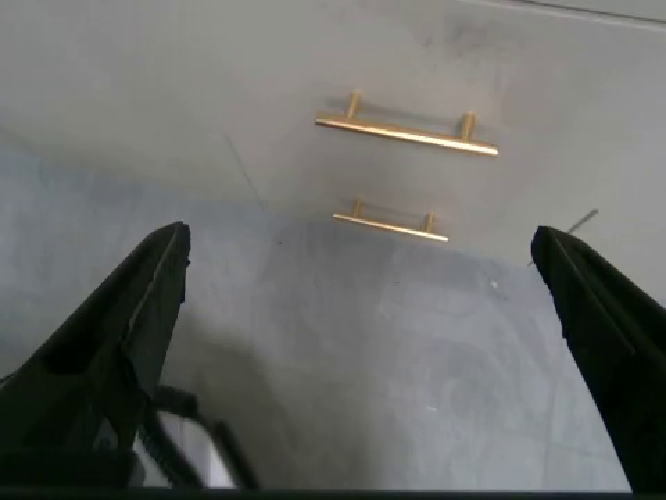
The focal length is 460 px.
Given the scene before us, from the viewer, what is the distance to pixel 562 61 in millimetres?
304

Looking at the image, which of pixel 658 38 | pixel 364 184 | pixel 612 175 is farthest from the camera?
pixel 364 184

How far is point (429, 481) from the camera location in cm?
69.3

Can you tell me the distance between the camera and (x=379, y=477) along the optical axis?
69.8 centimetres

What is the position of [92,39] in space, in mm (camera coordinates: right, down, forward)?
(-221, -193, 413)

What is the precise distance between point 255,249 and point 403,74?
50.6cm

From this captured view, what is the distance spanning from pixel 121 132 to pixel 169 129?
9.5 cm

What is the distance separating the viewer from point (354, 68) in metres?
0.361

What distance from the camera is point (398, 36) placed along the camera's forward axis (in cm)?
31.8

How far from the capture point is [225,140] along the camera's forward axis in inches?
21.07

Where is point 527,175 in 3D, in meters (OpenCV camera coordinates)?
(0.189, -0.072, 0.442)

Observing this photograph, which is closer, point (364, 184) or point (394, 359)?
point (364, 184)

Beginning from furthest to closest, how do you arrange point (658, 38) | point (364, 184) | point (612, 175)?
point (364, 184)
point (612, 175)
point (658, 38)

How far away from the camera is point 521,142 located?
1.309 ft

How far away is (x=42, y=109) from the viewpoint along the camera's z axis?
59.0 centimetres

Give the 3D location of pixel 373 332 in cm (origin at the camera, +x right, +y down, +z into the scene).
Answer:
(6.6, 13.5, 74.9)

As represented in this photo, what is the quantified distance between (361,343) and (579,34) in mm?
557

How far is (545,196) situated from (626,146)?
10.8 cm

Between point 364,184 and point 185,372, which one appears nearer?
point 364,184

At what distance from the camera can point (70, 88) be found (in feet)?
1.689

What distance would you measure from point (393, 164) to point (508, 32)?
20.5 cm

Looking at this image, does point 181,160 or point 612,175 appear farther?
point 181,160

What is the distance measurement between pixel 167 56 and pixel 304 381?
1.701ft
